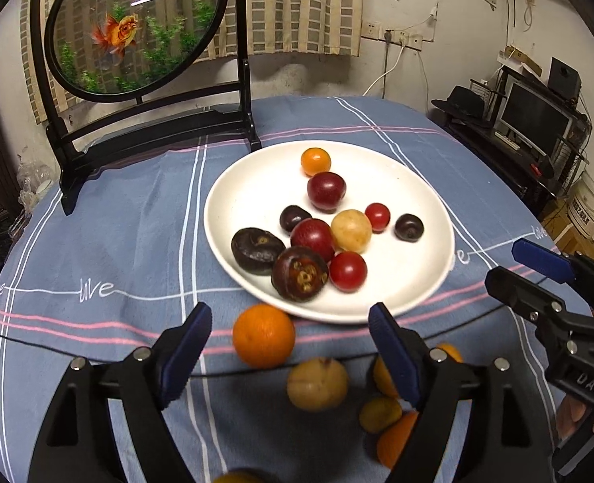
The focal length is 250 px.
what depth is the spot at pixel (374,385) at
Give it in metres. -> Approximately 0.152 m
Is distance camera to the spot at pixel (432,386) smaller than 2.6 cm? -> No
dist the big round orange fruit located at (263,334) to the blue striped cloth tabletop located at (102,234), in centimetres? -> Approximately 24.9 cm
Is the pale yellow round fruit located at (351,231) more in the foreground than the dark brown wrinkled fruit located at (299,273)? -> No
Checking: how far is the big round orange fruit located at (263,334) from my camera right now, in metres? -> Approximately 0.147 m
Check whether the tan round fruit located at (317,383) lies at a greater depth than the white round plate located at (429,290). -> No
